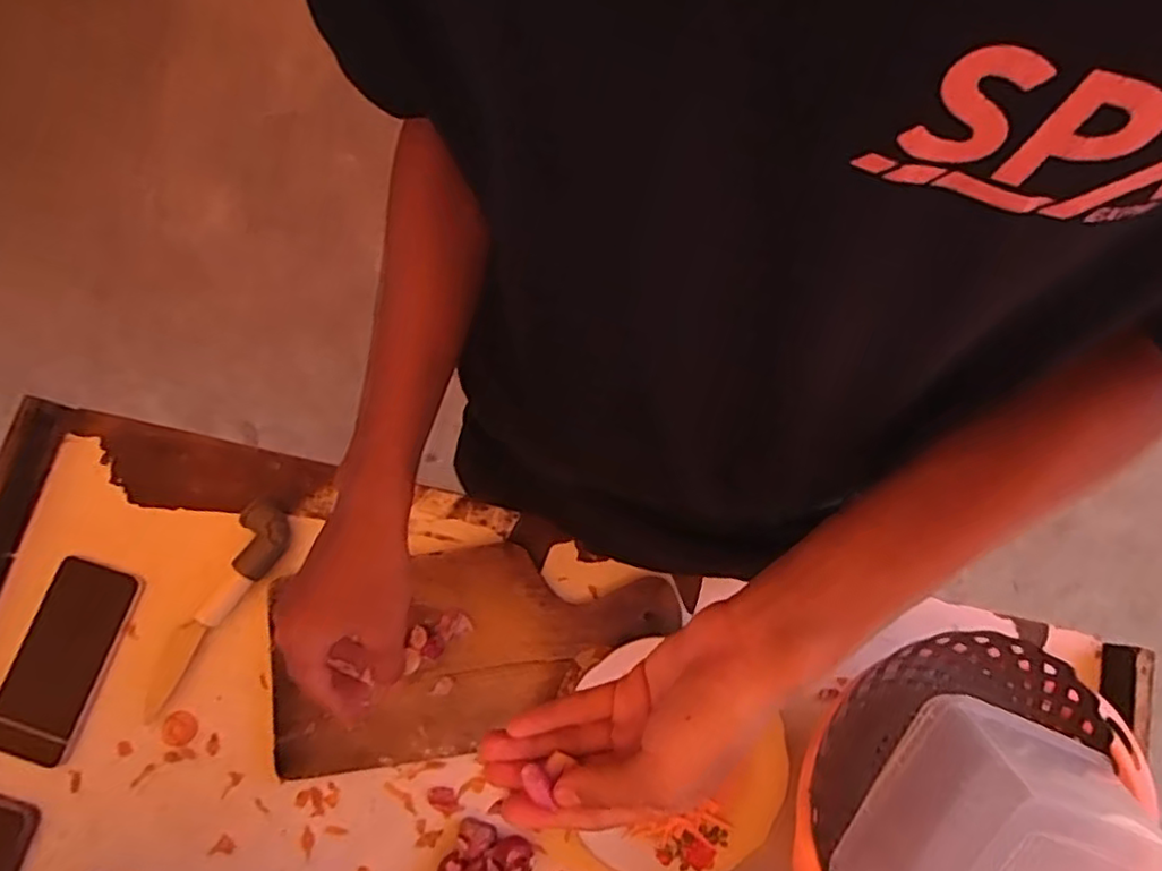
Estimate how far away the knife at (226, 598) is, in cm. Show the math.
Opposite edges: (288, 516), (143, 710)
Real span parallel to the image plane ≈ 20.7 cm
Span in the image = √((288 - 143)² + (710 - 516)²) = 242 px
Focal length ≈ 720 px
Depth = focal length × real span / span in the image = 720 × 20.7 / 242 = 61.6 cm
